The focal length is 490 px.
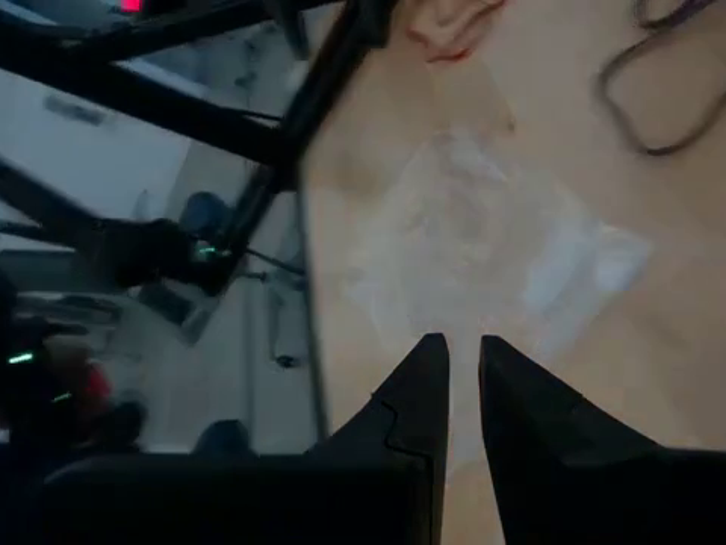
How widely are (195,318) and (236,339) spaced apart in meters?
0.960

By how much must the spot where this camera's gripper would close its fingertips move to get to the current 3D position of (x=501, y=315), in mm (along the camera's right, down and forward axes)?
(52, 4, 145)

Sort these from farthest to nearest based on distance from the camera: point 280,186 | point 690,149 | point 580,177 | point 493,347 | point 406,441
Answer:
point 280,186, point 580,177, point 690,149, point 493,347, point 406,441

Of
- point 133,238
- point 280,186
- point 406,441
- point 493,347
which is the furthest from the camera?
point 133,238

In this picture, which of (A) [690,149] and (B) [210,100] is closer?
(A) [690,149]

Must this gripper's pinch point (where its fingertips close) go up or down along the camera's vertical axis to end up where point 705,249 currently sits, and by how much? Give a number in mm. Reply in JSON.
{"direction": "up", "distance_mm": 28}

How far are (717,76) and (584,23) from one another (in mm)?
90

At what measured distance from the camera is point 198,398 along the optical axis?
300.7 centimetres

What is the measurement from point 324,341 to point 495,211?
0.204 meters

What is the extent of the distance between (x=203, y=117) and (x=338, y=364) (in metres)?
0.305

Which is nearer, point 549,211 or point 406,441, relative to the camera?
point 406,441

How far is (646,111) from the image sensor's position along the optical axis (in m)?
0.206

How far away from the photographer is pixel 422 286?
31.9 cm

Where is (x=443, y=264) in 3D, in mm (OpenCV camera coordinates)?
(51, -5, 306)

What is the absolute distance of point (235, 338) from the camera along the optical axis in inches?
106.96

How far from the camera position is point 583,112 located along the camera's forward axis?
0.237m

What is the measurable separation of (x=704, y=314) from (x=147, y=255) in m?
0.656

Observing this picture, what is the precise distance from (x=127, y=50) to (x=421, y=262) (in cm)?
34.7

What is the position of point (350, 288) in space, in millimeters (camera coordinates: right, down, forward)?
(-10, 13, 404)

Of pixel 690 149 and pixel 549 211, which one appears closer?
pixel 690 149

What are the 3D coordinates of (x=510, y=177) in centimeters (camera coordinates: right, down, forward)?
(8.4, -5.4, 27.1)

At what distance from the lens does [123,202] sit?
449.5 cm

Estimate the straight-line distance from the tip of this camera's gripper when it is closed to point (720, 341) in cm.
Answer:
11.7

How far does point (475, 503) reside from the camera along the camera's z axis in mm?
238

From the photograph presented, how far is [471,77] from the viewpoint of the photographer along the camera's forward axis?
0.328 metres

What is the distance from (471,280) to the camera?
28.0cm

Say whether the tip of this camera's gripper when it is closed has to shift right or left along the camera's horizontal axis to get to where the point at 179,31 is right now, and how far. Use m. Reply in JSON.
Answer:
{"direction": "left", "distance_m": 0.185}
